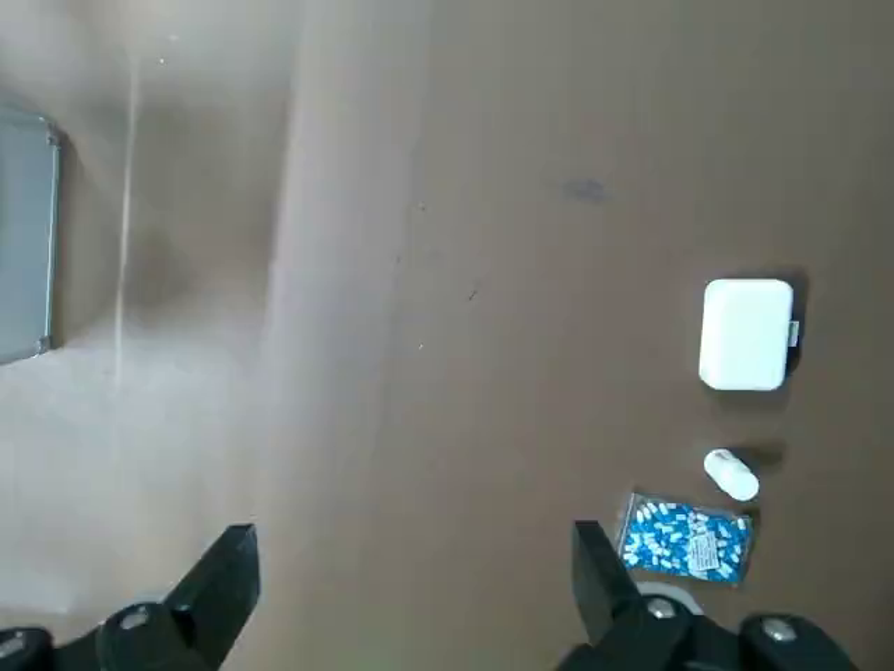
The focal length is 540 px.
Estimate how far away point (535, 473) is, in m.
0.590
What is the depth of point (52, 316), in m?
0.591
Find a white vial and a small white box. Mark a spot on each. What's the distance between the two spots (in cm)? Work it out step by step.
White vial: at (728, 471), depth ≈ 53.7 cm
Small white box: at (746, 325), depth ≈ 51.5 cm
Difference across the image ≈ 14.6 cm
Depth difference = 53.7 - 51.5 = 2.2 cm
Distance = √(difference across the image² + depth difference²) = √(14.6² + 2.2²) = 14.8 cm
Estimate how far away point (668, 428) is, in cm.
57.2
